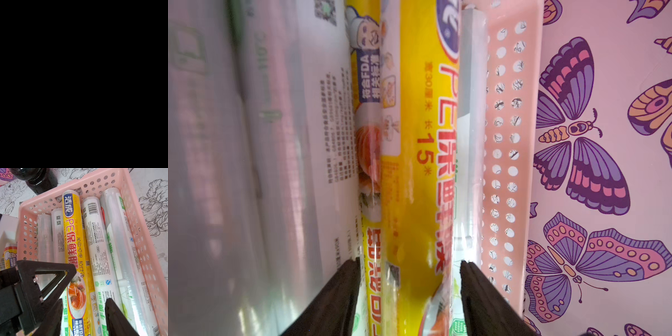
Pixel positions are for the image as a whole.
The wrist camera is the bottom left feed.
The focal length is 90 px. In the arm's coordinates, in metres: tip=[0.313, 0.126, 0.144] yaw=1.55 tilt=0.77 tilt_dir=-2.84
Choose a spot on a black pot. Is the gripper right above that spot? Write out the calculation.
Black pot: at (38, 178)
Going straight down, the gripper lands at: (99, 291)
Offset right in the image ≈ -0.168 m
Offset up in the image ≈ 0.285 m
Image right, in the arm's axes = (cos(yaw), sin(yaw)) = (cos(1.55), sin(1.55)) = (0.021, 1.000)
Image up, in the arm's axes = (-sin(yaw), cos(yaw)) = (-1.000, 0.021)
Move = offset right × image right + offset up × image up = -0.168 × (0.021, 1.000) + 0.285 × (-1.000, 0.021) = (-0.289, -0.162) m
Goal = tip + move = (0.313, 0.126) + (-0.289, -0.162) = (0.024, -0.036) m
Length of the move = √((-0.289)² + (-0.162)²) = 0.331 m
Lined up (within 0.02 m)? 0.331 ≥ 0.02, so no
